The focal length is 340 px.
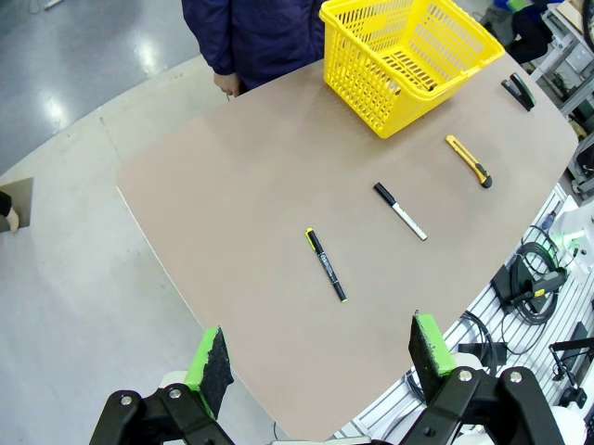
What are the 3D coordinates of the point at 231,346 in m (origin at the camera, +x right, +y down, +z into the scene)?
(-0.098, 0.184, 0.488)

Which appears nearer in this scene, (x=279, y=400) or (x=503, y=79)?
(x=279, y=400)

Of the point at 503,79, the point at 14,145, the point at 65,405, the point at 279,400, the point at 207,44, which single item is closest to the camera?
the point at 279,400

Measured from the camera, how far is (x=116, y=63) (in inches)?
67.26

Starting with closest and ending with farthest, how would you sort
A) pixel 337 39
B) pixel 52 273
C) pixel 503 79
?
pixel 337 39, pixel 503 79, pixel 52 273

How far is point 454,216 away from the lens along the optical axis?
61.5cm

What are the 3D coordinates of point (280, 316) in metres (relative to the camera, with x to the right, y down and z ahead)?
(-0.023, 0.141, 0.513)

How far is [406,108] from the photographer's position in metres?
0.533

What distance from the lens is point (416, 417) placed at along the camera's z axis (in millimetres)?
593

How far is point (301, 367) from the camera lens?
491 millimetres

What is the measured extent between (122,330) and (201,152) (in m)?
1.043

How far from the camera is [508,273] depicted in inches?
29.24

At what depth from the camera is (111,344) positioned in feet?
4.000

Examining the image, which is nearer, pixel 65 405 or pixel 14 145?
pixel 65 405

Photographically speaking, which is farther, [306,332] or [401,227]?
[401,227]

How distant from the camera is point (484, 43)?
575mm

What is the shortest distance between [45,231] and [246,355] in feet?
4.649

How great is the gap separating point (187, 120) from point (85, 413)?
150.9cm

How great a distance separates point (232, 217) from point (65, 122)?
1641 mm

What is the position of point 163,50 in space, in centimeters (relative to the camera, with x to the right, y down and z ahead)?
(-82.1, -109.6, 178.4)

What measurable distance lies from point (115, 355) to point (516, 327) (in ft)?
4.756

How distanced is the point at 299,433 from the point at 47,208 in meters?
1.584

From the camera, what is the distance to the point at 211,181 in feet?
1.868
